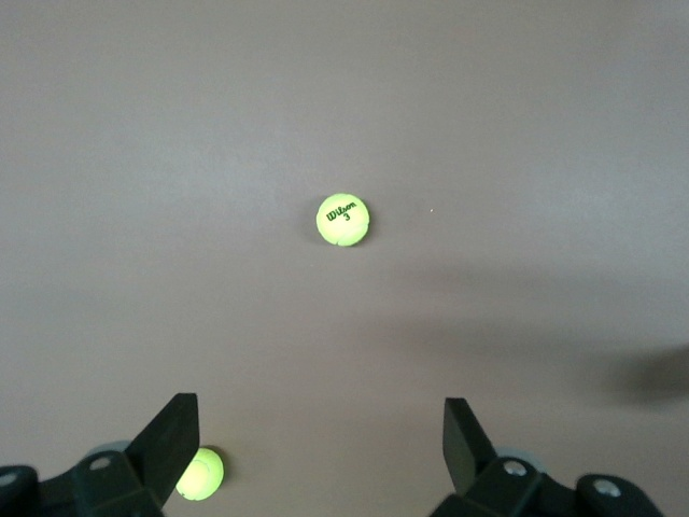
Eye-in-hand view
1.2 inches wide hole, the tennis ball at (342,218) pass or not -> No.
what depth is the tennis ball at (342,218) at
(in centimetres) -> 52.3 centimetres.
